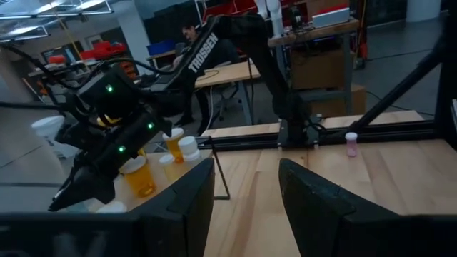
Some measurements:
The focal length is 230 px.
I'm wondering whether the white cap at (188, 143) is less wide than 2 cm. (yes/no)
No
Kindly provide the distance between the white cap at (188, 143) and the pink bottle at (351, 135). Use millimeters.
427 mm
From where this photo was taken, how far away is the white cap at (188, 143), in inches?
17.4 in
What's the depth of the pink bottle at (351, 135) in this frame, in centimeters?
59.9 cm
